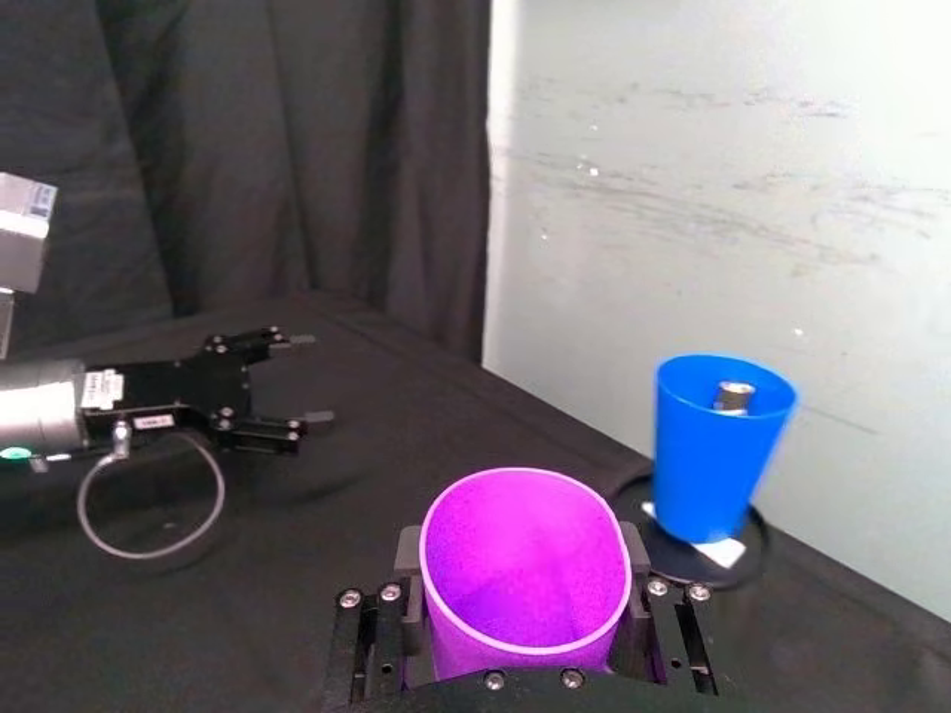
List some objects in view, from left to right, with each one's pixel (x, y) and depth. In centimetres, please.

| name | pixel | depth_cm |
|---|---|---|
| white paper piece | [101, 389] | 36.6 |
| white paper piece | [158, 421] | 37.3 |
| black round coaster | [672, 559] | 28.9 |
| blue cup | [709, 462] | 26.6 |
| white paper piece | [725, 553] | 29.0 |
| battery | [733, 398] | 29.5 |

